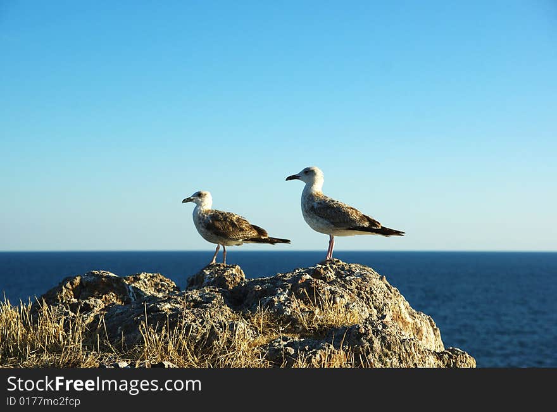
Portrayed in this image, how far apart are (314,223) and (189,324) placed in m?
6.13

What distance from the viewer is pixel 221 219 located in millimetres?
15133

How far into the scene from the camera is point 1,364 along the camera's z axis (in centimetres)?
725

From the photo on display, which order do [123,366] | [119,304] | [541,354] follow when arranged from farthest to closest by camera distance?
[541,354] > [119,304] > [123,366]

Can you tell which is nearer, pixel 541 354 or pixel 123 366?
pixel 123 366

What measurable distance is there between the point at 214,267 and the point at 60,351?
414 cm

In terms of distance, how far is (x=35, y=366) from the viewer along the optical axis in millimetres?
7062

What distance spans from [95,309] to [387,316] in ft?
14.7

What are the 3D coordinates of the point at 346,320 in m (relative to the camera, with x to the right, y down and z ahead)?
(0.98, 1.65, 8.62)

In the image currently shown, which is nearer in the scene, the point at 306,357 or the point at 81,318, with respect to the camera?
the point at 306,357

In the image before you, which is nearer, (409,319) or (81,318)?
(81,318)

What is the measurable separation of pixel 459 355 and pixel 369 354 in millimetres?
1654

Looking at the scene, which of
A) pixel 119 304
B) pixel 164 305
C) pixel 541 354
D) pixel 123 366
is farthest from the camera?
pixel 541 354

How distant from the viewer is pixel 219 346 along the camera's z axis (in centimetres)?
734

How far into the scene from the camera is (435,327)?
10867 millimetres

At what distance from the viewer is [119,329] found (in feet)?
26.0

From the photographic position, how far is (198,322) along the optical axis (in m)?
7.73

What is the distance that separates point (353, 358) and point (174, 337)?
222 cm

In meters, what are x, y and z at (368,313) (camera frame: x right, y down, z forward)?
(1.38, 1.66, 9.23)

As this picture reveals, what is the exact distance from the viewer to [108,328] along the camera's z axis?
8.14 meters

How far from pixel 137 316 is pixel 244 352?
1777mm

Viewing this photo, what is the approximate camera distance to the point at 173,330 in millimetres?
7633
